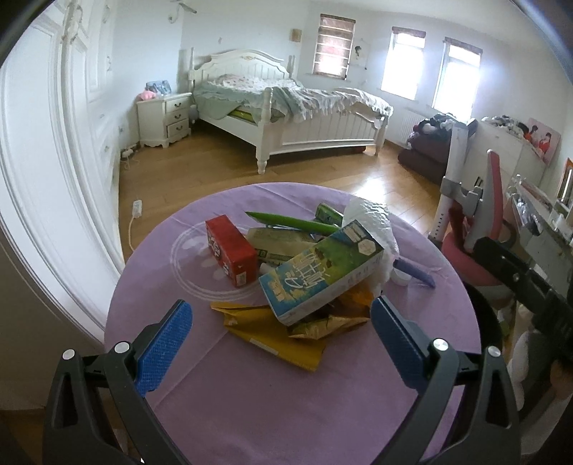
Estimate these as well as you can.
| estimated depth of the spot at column 280, row 383 (centimeters) | 18.2 |
| closest to lens, the spot at column 222, row 225 or the spot at column 139, row 114 | spot at column 222, row 225 |
| the spot at column 299, row 225 vs the spot at column 267, row 365 closest | spot at column 267, row 365 |
| depth reading for the spot at column 314, row 56 (centimeters) | 302.0 |
| line length the spot at column 124, row 102 to the spot at column 314, row 56 (centimeters) | 331.8 |
